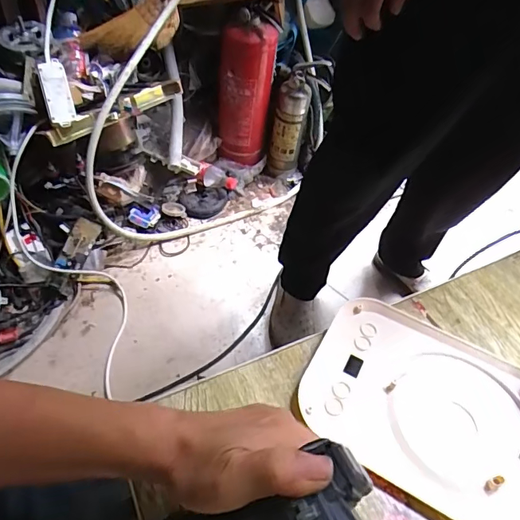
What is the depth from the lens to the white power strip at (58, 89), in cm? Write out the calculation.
Edge pixels: (49, 60), (65, 127)
Real size across the line of sight: about 14.5 cm
Size in the image = sqrt((65 - 49)^2 + (127 - 60)^2) = 69 px
Focal length: about 450 px
Distance = focal length * real size / size in the image = 450 * 14.5 / 69 = 94.6 cm
